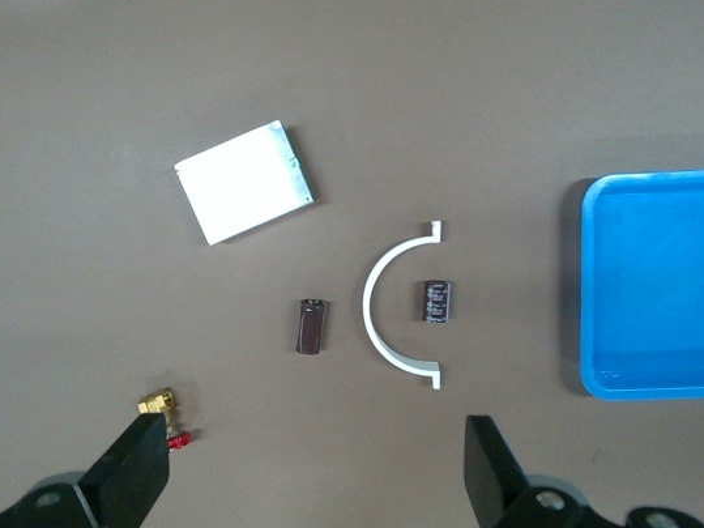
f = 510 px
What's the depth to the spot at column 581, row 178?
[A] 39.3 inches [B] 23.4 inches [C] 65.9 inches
[B] 23.4 inches
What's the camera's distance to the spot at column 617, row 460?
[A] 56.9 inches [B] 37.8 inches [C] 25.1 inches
[C] 25.1 inches
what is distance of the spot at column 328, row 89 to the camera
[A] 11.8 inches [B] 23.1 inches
[B] 23.1 inches
